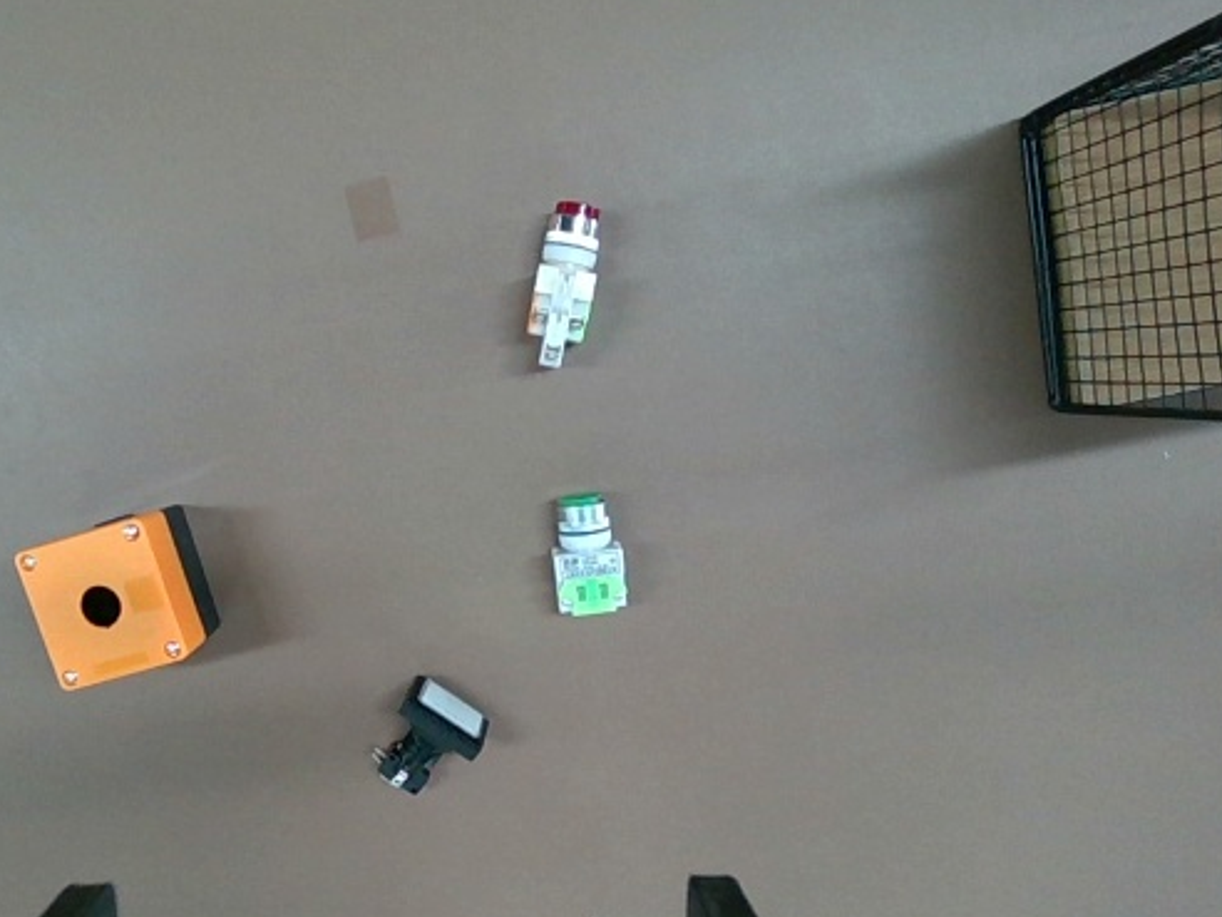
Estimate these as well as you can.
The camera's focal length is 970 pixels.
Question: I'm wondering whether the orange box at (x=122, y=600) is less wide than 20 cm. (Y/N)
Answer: Y

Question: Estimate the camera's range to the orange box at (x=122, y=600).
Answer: Estimated at 49.0 cm.

